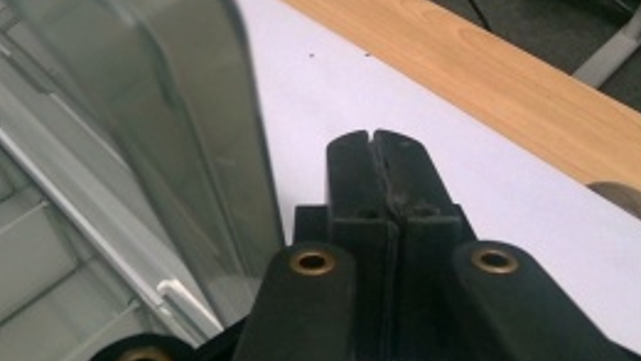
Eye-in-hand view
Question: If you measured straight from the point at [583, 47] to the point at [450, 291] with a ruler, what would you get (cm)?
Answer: about 157.9 centimetres

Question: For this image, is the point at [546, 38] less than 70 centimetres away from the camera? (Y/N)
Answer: N

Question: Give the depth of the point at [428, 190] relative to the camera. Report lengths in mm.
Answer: about 87 millimetres

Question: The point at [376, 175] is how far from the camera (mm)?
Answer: about 92 millimetres

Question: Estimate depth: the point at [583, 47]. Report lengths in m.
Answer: about 1.431 metres

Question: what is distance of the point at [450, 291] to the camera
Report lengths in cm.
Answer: about 7.0 centimetres

